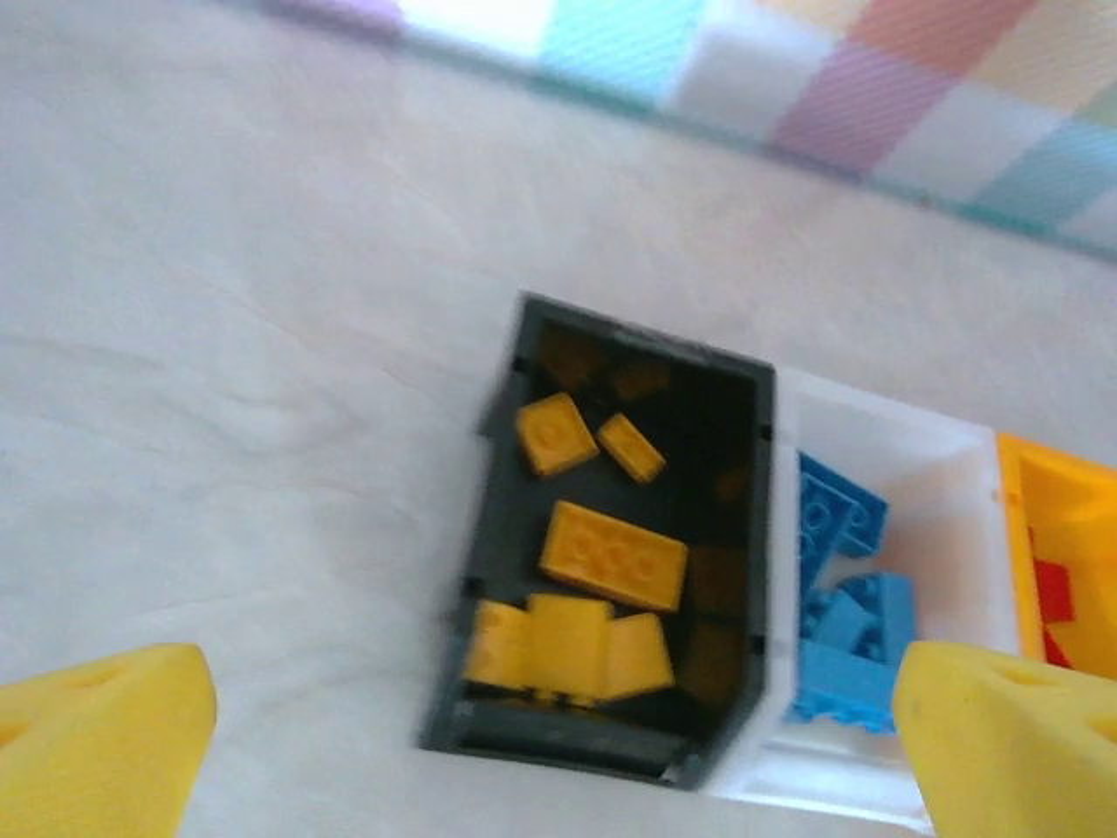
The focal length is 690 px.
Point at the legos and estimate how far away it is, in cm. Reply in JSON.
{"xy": [611, 556], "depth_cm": 31.5}
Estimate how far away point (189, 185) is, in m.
0.35
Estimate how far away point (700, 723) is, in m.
0.28
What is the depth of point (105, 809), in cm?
7.2
